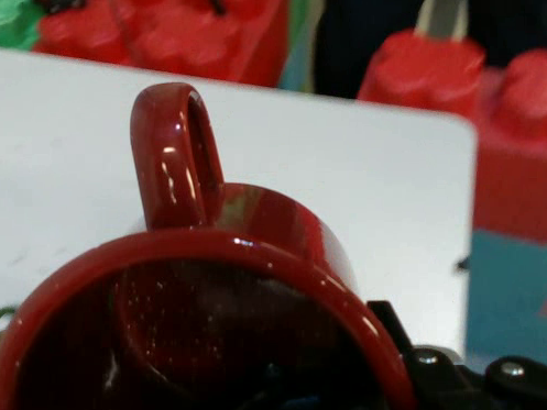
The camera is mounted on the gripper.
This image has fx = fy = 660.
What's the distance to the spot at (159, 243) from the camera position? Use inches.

That's 4.9 inches.

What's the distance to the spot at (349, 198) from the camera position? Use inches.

That's 24.5 inches.

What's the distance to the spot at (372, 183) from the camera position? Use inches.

That's 25.0 inches.

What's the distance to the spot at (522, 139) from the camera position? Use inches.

That's 31.8 inches.

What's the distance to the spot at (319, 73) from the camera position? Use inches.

That's 41.2 inches.

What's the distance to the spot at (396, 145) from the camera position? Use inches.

That's 26.5 inches.

